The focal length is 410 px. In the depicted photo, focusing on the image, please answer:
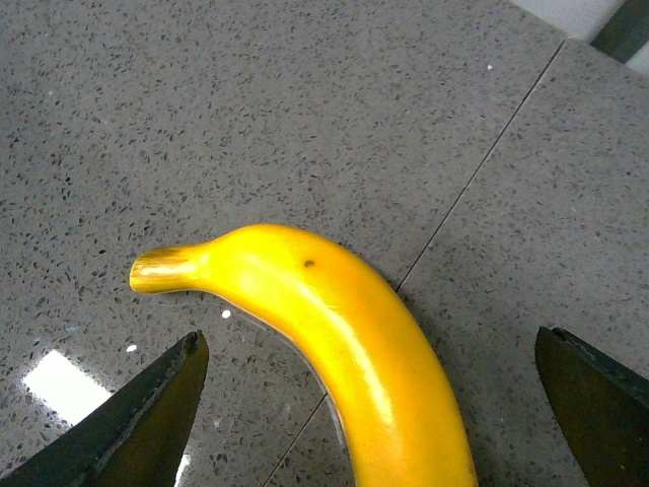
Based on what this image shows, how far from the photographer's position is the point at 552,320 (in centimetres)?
16.9

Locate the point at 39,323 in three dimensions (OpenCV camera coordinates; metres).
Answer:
(-0.114, 0.030, 0.160)

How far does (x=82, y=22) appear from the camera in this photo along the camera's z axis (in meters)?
0.21

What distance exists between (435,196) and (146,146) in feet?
0.45

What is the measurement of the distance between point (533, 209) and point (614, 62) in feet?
0.36

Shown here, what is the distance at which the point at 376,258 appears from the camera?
175 mm

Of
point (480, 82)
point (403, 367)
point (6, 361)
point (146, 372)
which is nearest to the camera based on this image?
point (146, 372)

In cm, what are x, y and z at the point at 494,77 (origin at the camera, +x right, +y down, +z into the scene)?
(9.0, -9.1, 21.4)

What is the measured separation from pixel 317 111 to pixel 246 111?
3.5 centimetres

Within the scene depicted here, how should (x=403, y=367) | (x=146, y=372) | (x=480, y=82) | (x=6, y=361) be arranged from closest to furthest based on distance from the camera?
(x=146, y=372) < (x=403, y=367) < (x=6, y=361) < (x=480, y=82)

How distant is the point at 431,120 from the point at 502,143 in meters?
0.04

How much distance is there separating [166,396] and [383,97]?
0.18m

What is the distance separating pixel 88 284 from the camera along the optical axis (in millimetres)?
166

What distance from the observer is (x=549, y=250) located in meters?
0.18

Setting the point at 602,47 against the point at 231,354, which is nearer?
the point at 231,354

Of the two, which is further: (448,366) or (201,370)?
(448,366)

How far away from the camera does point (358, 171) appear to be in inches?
7.46

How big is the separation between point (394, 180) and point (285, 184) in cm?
5.1

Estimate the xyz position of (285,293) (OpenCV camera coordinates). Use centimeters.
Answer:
(-1.3, 1.5, 13.3)

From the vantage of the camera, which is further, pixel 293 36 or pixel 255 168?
pixel 293 36

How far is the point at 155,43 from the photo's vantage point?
8.33 inches

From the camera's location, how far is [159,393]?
75 millimetres

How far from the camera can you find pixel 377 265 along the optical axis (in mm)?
174
